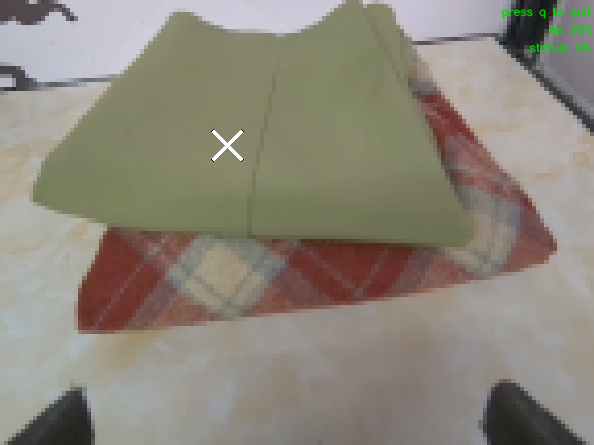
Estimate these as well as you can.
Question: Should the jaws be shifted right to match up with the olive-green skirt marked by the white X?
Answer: No

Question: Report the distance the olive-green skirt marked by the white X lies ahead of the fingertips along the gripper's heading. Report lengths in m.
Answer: 0.153 metres

